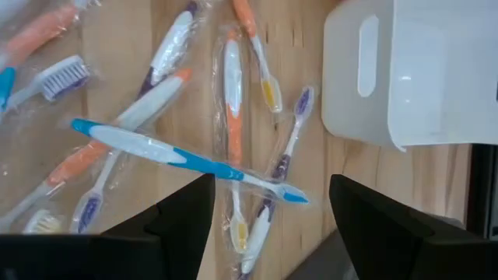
Query: How far laterally do the gripper fingers have to travel to be aligned with the blue-and-white toothbrush seen at (187,159)? In centimetres, please. Roughly is fine.
Result: 5 left
Query: Looking down the gripper's axis, how far ahead of the tips is the blue-and-white toothbrush seen at (187,159)? In centimetres, please. Roughly is fine. Number only.
Result: 6
